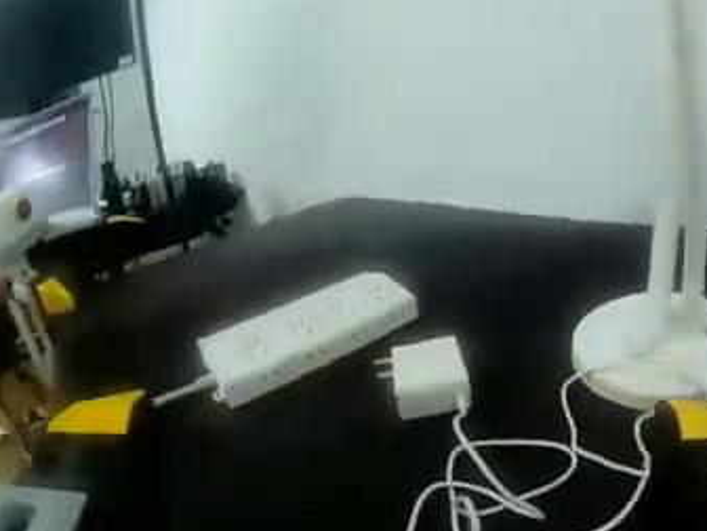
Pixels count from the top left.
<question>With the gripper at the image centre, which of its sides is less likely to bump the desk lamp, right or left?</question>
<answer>left</answer>
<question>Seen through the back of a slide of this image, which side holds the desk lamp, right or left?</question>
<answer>left</answer>
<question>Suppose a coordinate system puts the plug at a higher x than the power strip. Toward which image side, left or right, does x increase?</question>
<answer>right</answer>
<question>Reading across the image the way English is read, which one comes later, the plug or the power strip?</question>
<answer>the plug</answer>
